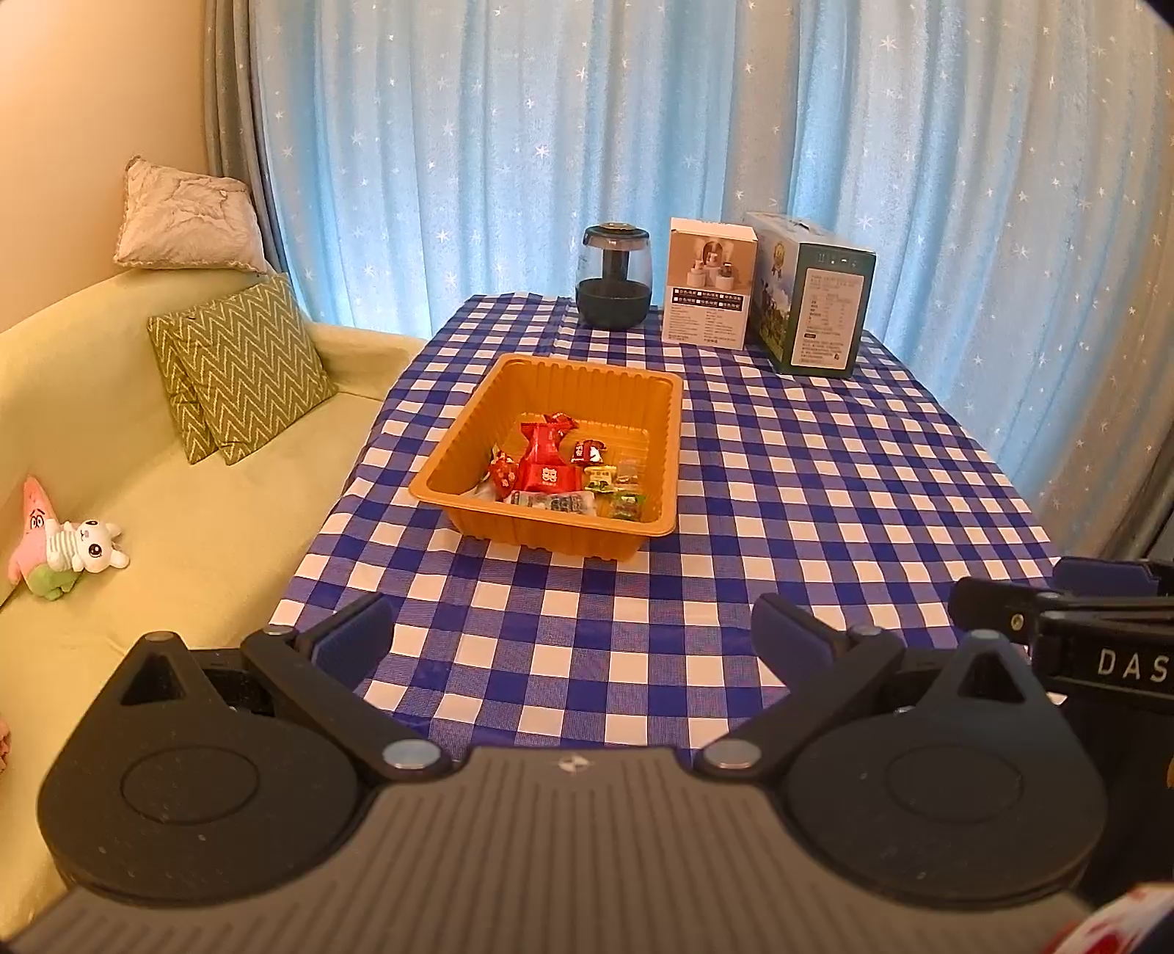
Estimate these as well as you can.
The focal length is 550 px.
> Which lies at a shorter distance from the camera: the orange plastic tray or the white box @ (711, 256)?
The orange plastic tray
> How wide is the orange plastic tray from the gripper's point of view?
213 mm
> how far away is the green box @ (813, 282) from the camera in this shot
680 mm
